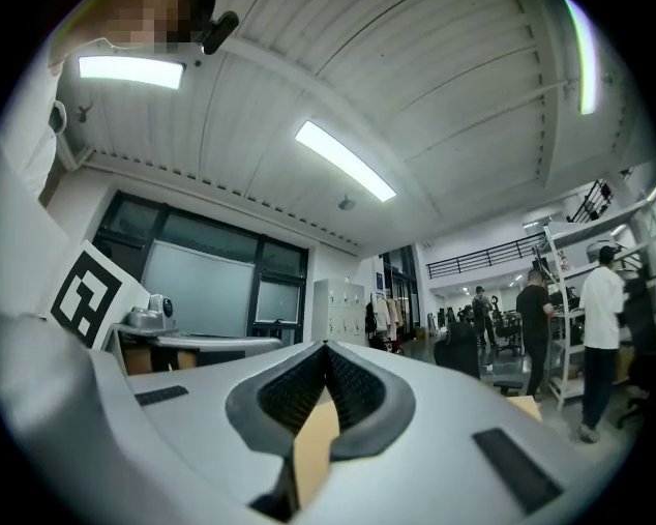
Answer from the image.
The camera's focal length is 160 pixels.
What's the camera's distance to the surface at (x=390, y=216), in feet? approximately 8.2 ft
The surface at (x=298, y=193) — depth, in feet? approximately 6.8 ft
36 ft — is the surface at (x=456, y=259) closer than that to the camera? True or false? true
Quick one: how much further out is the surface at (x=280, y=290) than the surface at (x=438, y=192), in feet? approximately 2.7 ft
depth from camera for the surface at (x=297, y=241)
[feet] approximately 9.3 ft
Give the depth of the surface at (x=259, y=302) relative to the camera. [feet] approximately 7.7 ft
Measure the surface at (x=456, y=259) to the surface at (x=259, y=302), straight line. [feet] approximately 20.6 ft
